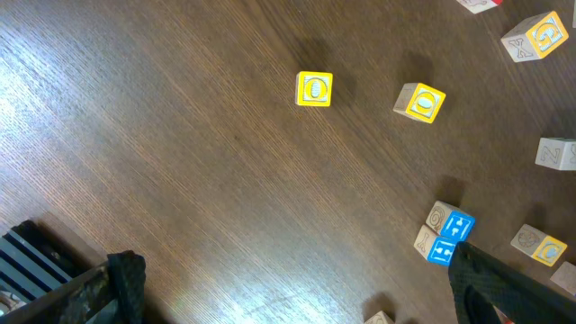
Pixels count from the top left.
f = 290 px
Question: Is the yellow block at (312, 81) left or right of the gripper, and by how much? Roughly is fine. Tell me briefly.
Answer: Approximately 23 mm to the right.

Question: How far ahead along the tool axis is the yellow block at (312, 81) from the TCP? Roughly is fine. Tell me briefly.
Answer: 201 mm from the fingertips.

Question: In image space from the wrist cam, does the gripper go up or down toward the yellow block at (312, 81)? Tell me briefly.
Answer: Should be up.

